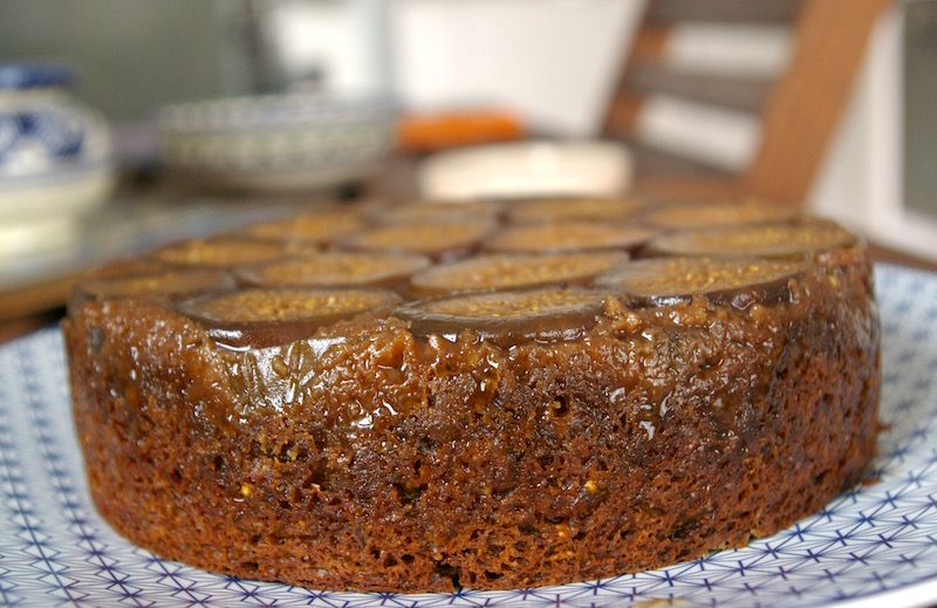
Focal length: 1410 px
Distance from the caramelized fig slice at (281, 313) to the round cake at (478, 387) (millimeters)? Answer: approx. 52 millimetres
How long is the caramelized fig slice at (281, 313), as best you can tell (millimeters)? Answer: approx. 52 millimetres
Give an estimate of the overall length of the round cake at (478, 387). [millimeters] Answer: approx. 186 millimetres
